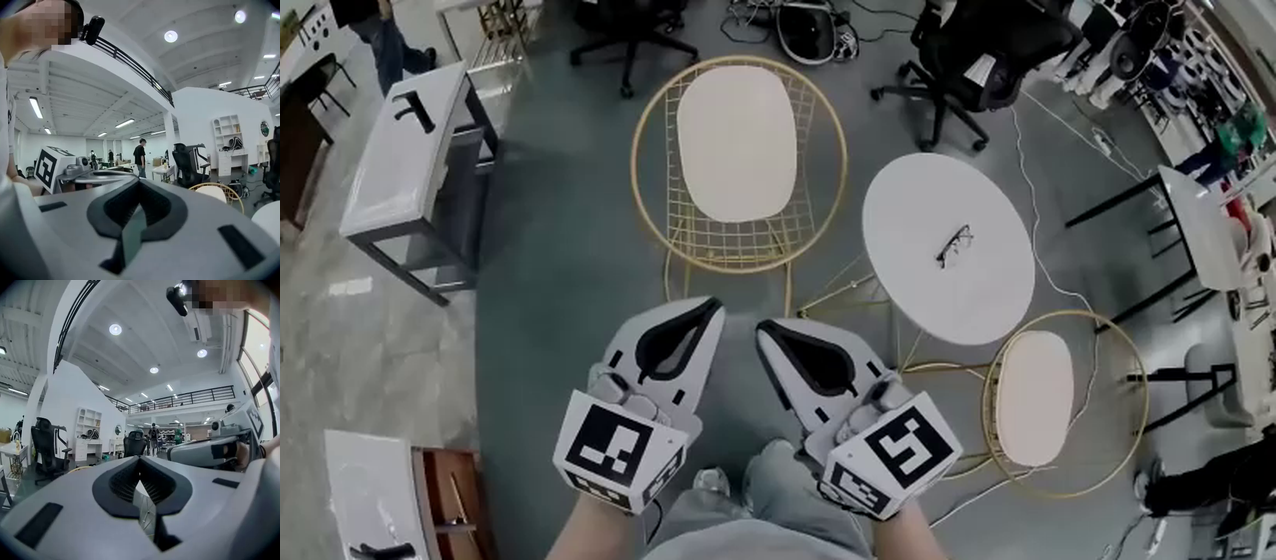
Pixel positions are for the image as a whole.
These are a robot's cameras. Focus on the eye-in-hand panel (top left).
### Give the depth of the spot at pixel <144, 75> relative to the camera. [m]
Around 2.220m.

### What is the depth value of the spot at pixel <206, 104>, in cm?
Around 235.9cm.

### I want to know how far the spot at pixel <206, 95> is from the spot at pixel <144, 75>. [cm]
Around 240.3cm.

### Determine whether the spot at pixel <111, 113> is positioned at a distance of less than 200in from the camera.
Yes.

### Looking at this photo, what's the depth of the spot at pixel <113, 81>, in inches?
Around 52.1in.

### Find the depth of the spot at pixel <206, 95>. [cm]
Around 235.1cm.

